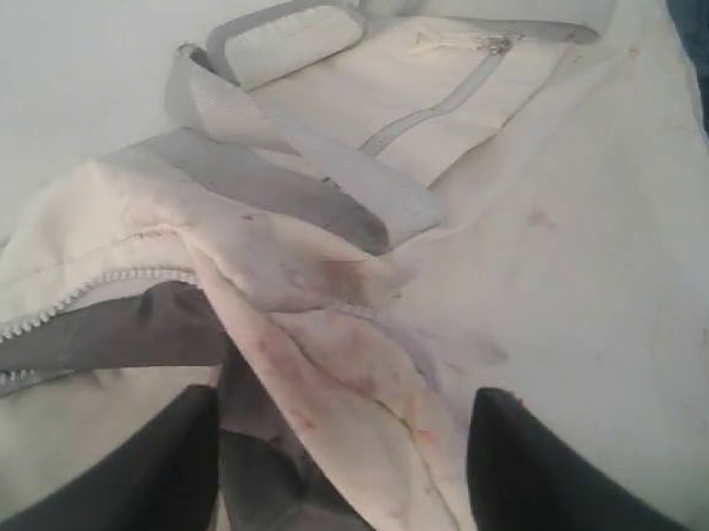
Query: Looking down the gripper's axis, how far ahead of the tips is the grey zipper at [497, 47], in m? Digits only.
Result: 0.343
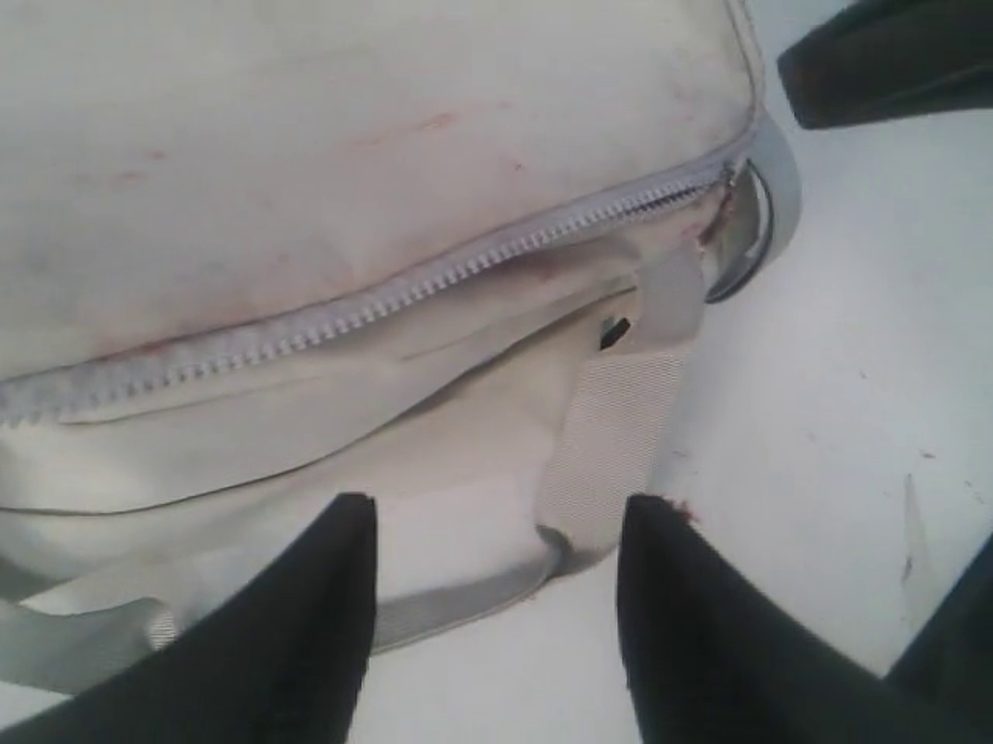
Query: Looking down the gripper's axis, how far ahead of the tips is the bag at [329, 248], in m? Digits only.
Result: 0.091
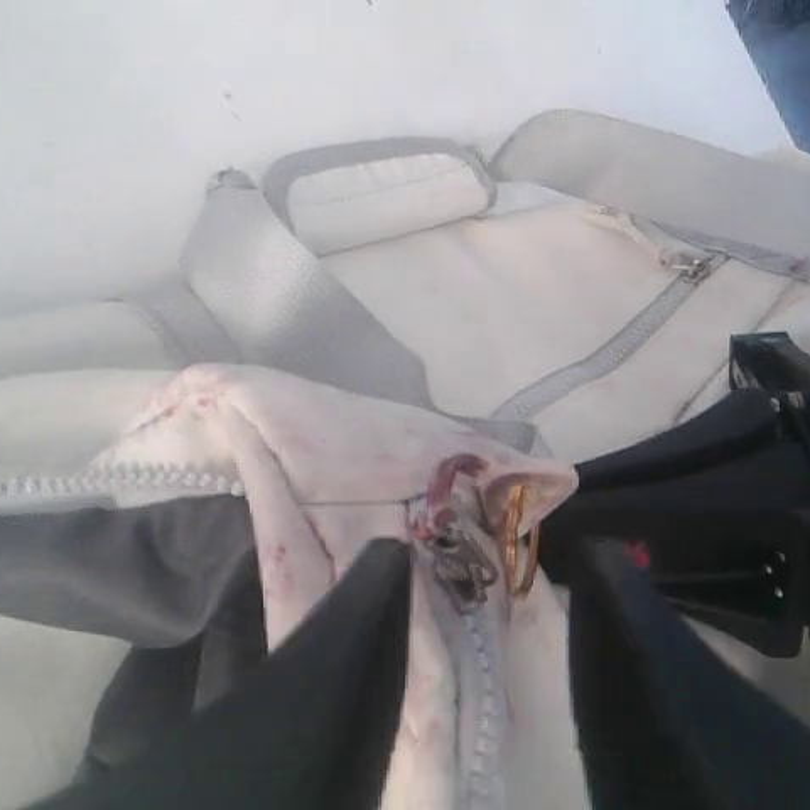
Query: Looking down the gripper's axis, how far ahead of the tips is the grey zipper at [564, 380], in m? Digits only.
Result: 0.172
